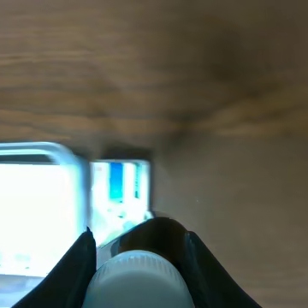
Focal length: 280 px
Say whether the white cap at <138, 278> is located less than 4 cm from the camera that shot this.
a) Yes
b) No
b

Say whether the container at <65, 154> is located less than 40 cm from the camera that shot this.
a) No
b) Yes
b

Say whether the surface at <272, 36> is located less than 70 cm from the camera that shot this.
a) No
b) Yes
b

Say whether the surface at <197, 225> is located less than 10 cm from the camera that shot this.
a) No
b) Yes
a

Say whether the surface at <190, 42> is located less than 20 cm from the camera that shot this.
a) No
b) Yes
a

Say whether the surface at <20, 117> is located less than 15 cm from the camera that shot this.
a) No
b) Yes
a

